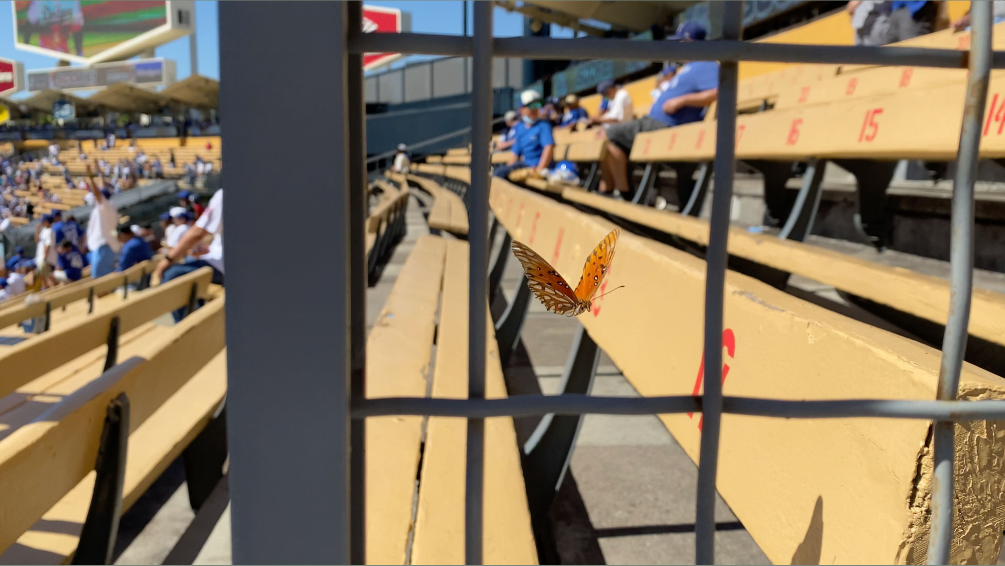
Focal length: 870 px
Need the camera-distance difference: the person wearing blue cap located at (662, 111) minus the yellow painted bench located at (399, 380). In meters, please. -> approx. 2.24 m
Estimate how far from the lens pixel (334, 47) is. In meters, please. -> approx. 1.35 m
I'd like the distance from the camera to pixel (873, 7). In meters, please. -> approx. 4.29 m
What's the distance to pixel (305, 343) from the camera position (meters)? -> approx. 1.37 m
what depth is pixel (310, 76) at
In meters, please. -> approx. 1.35 m
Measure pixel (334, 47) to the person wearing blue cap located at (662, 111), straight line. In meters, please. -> approx. 3.63 m
